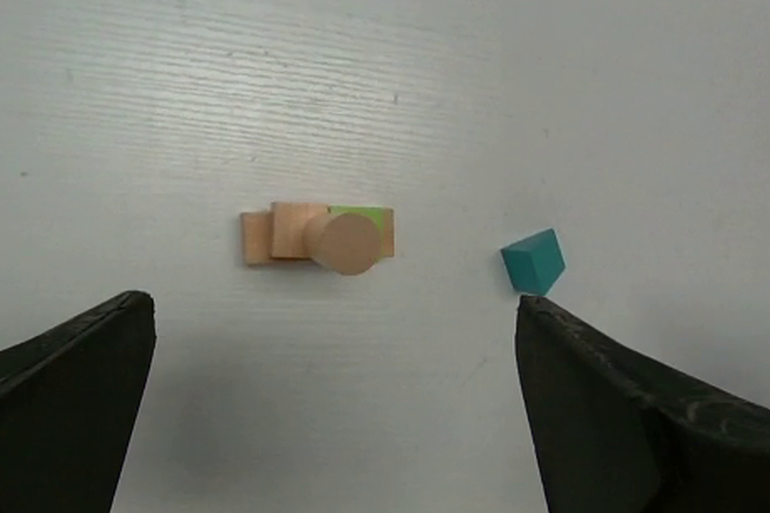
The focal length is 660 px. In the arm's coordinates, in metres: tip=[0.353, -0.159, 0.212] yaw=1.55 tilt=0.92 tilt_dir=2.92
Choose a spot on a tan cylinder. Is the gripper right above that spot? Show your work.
Tan cylinder: pixel (343, 241)
Going straight down, the gripper lands at: (249, 271)
Gap right in the picture ≈ 0.027 m
Gap up in the picture ≈ 0.016 m
Picture right, in the arm's axes = (cos(yaw), sin(yaw)) = (cos(1.55), sin(1.55)) = (0.021, 1.000)
Picture up, in the arm's axes = (-sin(yaw), cos(yaw)) = (-1.000, 0.021)
Move = gap right × picture right + gap up × picture up = 0.027 × (0.021, 1.000) + 0.016 × (-1.000, 0.021) = (-0.015, 0.027) m
Target = tip + move = (0.353, -0.159) + (-0.015, 0.027) = (0.338, -0.132) m
Distance to move = √((-0.015)² + 0.027²) = 0.031 m
Lined up (within 0.02 m)? 0.031 ≥ 0.02, so no
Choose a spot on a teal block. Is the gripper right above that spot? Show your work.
Teal block: pixel (531, 261)
Going straight down, the gripper lands at: (249, 271)
Gap right in the picture ≈ 0.143 m
Gap up in the picture ≈ 0.006 m
Picture right, in the arm's axes = (cos(yaw), sin(yaw)) = (cos(1.55), sin(1.55)) = (0.021, 1.000)
Picture up, in the arm's axes = (-sin(yaw), cos(yaw)) = (-1.000, 0.021)
Move = gap right × picture right + gap up × picture up = 0.143 × (0.021, 1.000) + 0.006 × (-1.000, 0.021) = (-0.003, 0.143) m
Target = tip + move = (0.353, -0.159) + (-0.003, 0.143) = (0.350, -0.016) m
Distance to move = √((-0.003)² + 0.143²) = 0.143 m
Lined up (within 0.02 m)? 0.143 ≥ 0.02, so no
